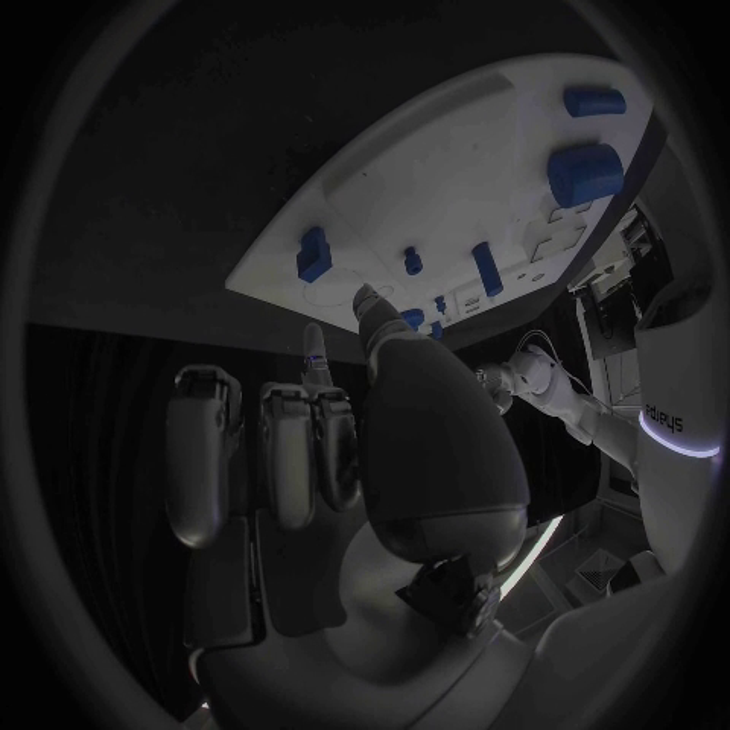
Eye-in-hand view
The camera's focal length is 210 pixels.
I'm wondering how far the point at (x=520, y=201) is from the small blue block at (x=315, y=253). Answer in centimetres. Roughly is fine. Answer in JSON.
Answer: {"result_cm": 17}
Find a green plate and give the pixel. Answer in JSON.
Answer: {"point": null}
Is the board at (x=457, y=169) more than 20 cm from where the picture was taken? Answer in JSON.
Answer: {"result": false}
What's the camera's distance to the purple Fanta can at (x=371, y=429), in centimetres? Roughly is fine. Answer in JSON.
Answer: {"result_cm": null}
